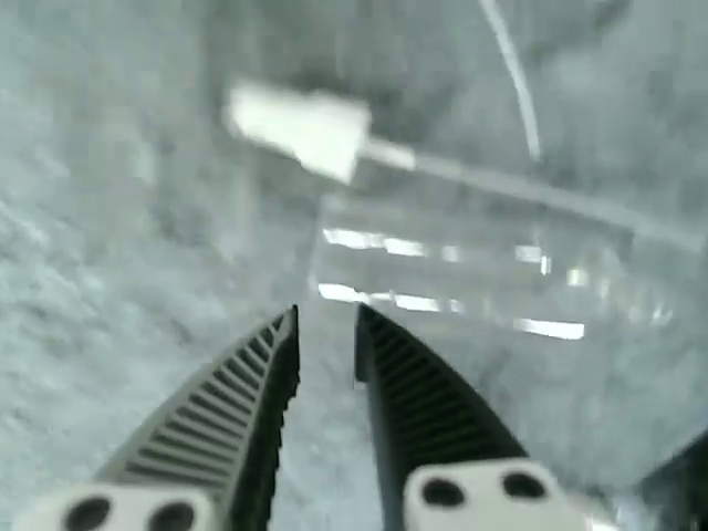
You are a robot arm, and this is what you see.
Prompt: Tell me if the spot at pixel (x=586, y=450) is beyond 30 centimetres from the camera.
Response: no

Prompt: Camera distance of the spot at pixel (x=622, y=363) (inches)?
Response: About 7.4 inches from the camera.

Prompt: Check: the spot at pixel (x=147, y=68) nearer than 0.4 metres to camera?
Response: yes

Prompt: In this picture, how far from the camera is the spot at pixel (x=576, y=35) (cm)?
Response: It's roughly 15.5 centimetres from the lens.

